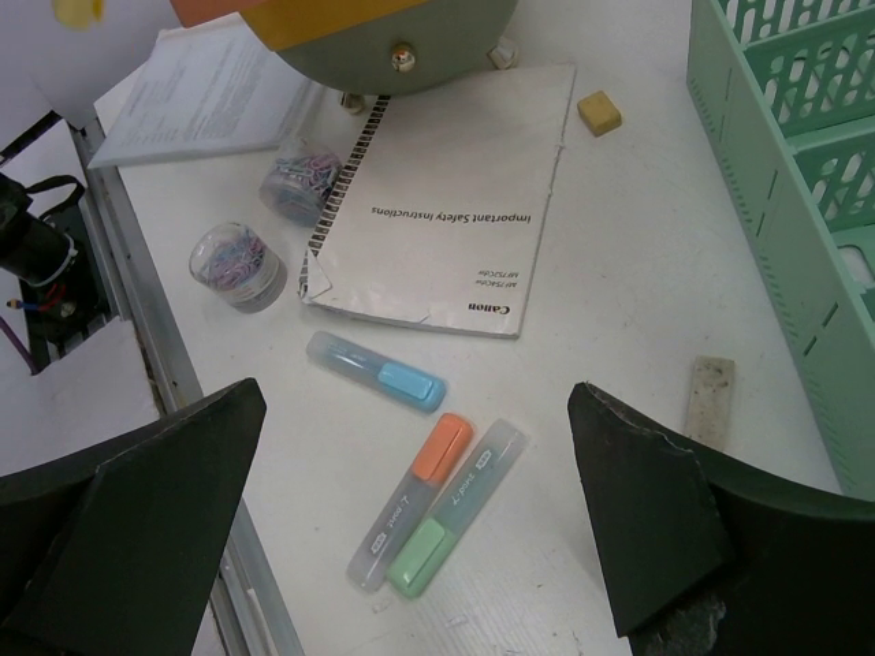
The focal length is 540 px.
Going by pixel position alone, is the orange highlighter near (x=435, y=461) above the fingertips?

Nope

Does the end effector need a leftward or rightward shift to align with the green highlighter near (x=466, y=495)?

Right

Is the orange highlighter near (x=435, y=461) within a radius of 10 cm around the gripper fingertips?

Nope

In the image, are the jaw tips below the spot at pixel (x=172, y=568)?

Nope

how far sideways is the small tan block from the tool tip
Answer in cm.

Right: 12.8 cm

